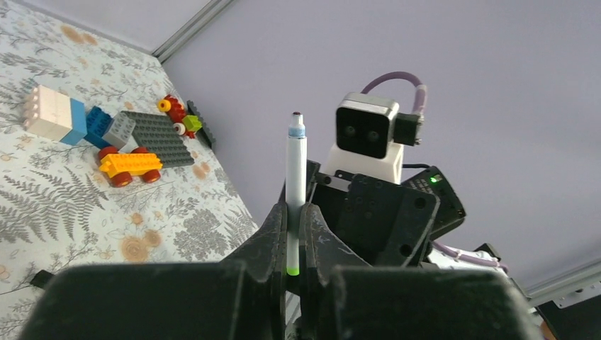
In this image, the depth of the spot at pixel (273, 94) is roughly 811 millimetres.
In this image, the depth of the spot at pixel (506, 126) is roughly 686 millimetres.
In this image, the depth of the spot at pixel (403, 193) is roughly 206 millimetres.
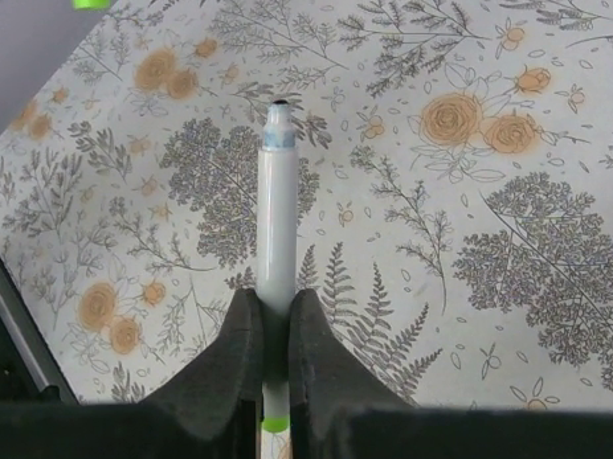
In this image, the depth of the spot at pixel (462, 371) is roughly 328 millimetres.
In this image, the depth of the spot at pixel (32, 331) is roughly 473 millimetres.
In this image, the depth of the spot at pixel (483, 287) is roughly 340 millimetres.
